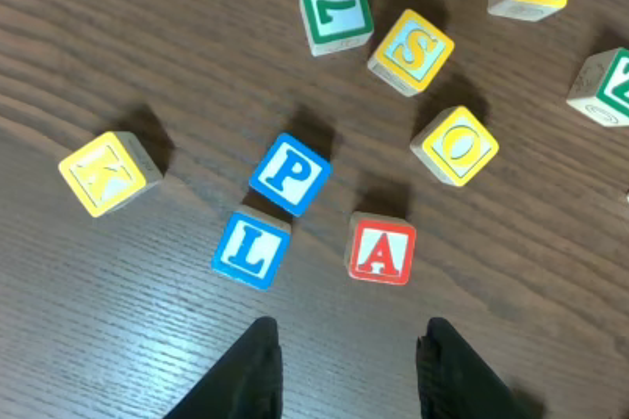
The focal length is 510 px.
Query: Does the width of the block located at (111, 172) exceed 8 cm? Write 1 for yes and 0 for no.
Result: 0
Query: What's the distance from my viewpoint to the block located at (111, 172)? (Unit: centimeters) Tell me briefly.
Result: 23.4 cm, roughly.
